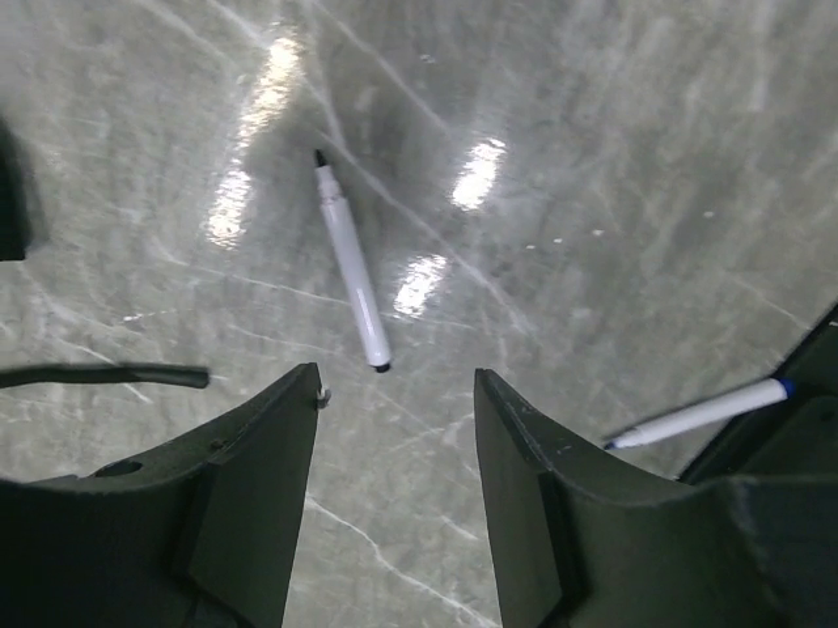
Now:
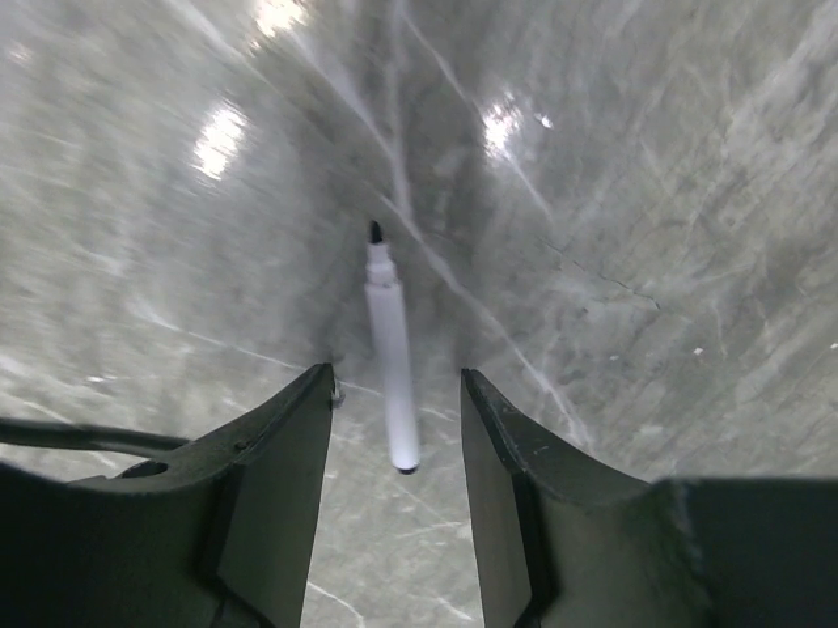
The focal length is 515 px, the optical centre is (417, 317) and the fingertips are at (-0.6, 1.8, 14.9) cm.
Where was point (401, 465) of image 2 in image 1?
[375, 362]
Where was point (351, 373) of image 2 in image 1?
[323, 287]
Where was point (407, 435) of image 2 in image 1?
[378, 339]
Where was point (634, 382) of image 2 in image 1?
[553, 268]
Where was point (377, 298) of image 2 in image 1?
[330, 214]
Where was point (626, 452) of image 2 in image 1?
[566, 337]
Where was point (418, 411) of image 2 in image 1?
[383, 317]
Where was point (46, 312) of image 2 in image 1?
[89, 262]
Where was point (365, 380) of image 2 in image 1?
[335, 292]
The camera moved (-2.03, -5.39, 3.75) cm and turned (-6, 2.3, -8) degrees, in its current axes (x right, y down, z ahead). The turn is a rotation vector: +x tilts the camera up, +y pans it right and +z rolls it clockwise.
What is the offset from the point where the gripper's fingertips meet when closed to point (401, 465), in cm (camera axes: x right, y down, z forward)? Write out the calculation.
Same point in image 1: (375, 362)
Lens distortion: small
Without the rotation = (375, 362) rotated by (6, -2.3, 8) degrees = (352, 300)
Parallax in y = 300 - 465 = -165 px
Pixels from centre = 300 - 317 = -17 px
Depth = (focal length * move down - pixels from centre * move ahead) / parallax = (515 * (-5.39) - (-17) * 3.75) / (-165) = (-2775.85 - (-63.75)) / (-165) = -2712.1 / (-165) = 16.4 cm
Right of the camera = (x - centre x) * depth / focal length = (401 - 417) * 16.4 / 515 = -0.5 cm
Down from the camera = (y - centre y) * depth / focal length = (465 - 317) * 16.4 / 515 = 4.7 cm
From the fingertips = (right, down, depth) - fingertips = (-0.5, 4.7, 16.4) - (-0.6, 1.8, 14.9) = (0.1, 2.9, 1.5) cm
Would the fingertips close on that exact spot? no
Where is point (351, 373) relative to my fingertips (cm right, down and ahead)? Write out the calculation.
Same point in image 1: (323, 287)
Lens distortion: small
Without the rotation = (323, 287) rotated by (6, -2.3, 8) degrees = (309, 217)
Parallax in y = 217 - 373 = -156 px
Pixels from centre = 217 - 317 = -100 px
Depth = (focal length * move down - pixels from centre * move ahead) / parallax = (515 * (-5.39) - (-100) * 3.75) / (-156) = (-2775.85 - (-375)) / (-156) = -2400.85 / (-156) = 15.4 cm
Right of the camera = (x - centre x) * depth / focal length = (351 - 417) * 15.4 / 515 = -2.0 cm
Down from the camera = (y - centre y) * depth / focal length = (373 - 317) * 15.4 / 515 = 1.7 cm
From the fingertips = (right, down, depth) - fingertips = (-2.0, 1.7, 15.4) - (-0.6, 1.8, 14.9) = (-1.4, -0.1, 0.5) cm
Would the fingertips close on that exact spot? yes
